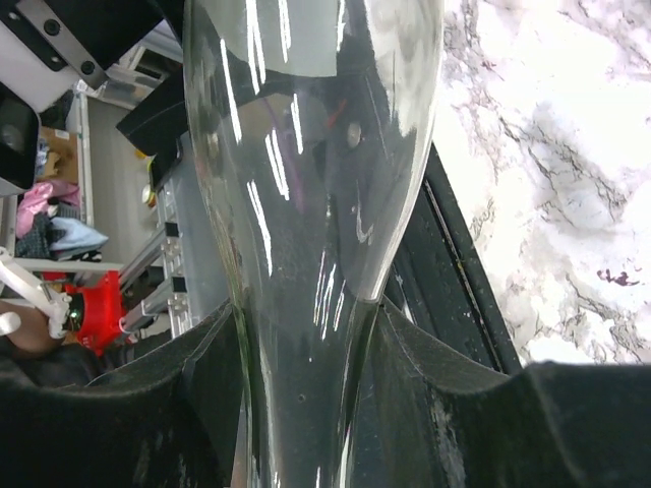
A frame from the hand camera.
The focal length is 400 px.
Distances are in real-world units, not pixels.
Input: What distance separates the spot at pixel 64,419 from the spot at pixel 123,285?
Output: 1008 millimeters
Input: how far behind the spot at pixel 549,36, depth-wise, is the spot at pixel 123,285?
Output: 604 millimeters
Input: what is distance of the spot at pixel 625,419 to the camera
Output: 31 millimeters
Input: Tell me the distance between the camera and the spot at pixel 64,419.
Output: 44 millimeters
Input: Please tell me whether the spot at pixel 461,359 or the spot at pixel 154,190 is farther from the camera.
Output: The spot at pixel 154,190
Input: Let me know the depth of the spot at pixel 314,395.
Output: 121 millimeters
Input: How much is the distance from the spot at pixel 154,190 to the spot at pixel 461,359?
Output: 926 millimeters
